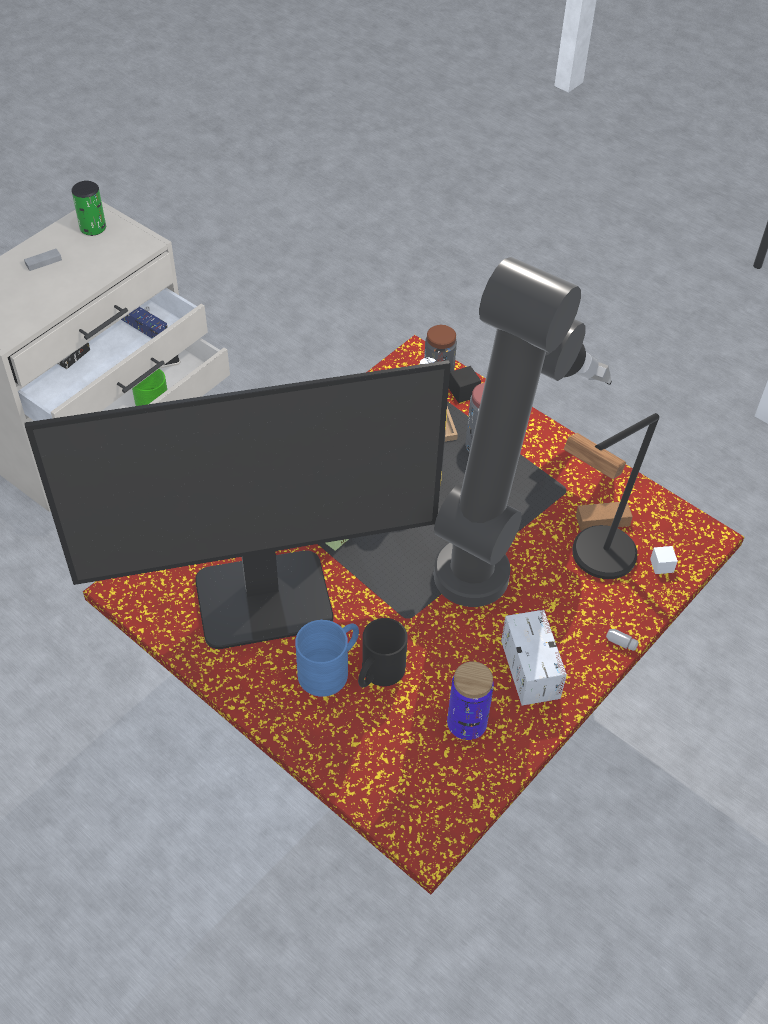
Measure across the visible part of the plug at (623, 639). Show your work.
Physical size: about 5.2 cm
Opposite edges: (608, 632), (636, 646)
Size in pixels = sqrt((636 - 608)^2 + (646 - 632)^2) = 31 px
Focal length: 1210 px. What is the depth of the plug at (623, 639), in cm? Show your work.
Distance from the camera = focal length * physical size / size in pixels = 1210 * 5.2 / 31 = 203.0 cm
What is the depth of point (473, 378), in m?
2.38
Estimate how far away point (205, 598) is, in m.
2.08
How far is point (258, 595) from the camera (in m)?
2.08
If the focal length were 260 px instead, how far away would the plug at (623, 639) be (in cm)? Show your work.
Distance from the camera = focal length * physical size / size in pixels = 260 * 5.2 / 31 = 43.6 cm
